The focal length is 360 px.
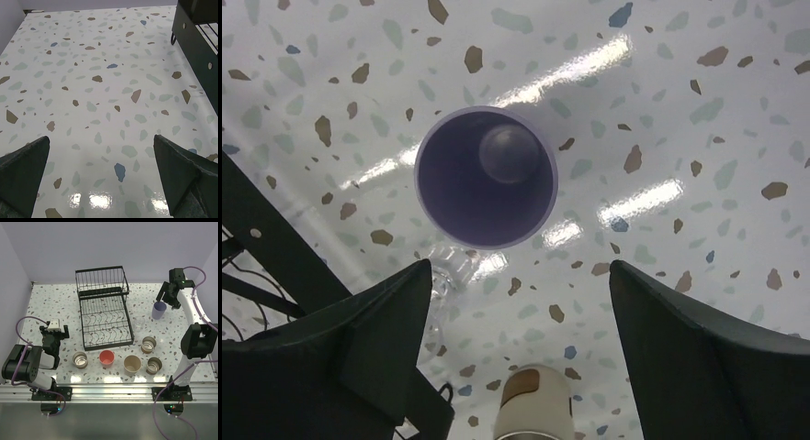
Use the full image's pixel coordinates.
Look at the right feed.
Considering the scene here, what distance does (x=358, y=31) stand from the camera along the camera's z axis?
27.2cm

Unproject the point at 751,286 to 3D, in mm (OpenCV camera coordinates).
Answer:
(198, 53, 311)

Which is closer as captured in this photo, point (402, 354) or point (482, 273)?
point (402, 354)

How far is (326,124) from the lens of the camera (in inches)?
11.73

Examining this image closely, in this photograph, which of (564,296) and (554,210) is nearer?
(554,210)

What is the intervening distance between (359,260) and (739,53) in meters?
0.355

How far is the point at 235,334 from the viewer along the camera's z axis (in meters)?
0.382

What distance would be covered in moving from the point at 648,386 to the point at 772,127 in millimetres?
253

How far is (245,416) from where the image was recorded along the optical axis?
0.054 metres

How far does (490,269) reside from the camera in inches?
12.93

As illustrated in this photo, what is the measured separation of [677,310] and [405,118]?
26.5 centimetres

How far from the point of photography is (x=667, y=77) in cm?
26.4

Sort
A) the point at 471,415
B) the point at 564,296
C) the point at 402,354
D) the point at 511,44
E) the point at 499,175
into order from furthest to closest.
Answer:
the point at 471,415 → the point at 564,296 → the point at 499,175 → the point at 511,44 → the point at 402,354

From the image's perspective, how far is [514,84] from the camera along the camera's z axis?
27.5 cm

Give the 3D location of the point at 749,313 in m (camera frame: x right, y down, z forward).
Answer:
(0.202, 0.079, 0.320)

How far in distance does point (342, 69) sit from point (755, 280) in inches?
15.11

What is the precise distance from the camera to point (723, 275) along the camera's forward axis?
31.0cm
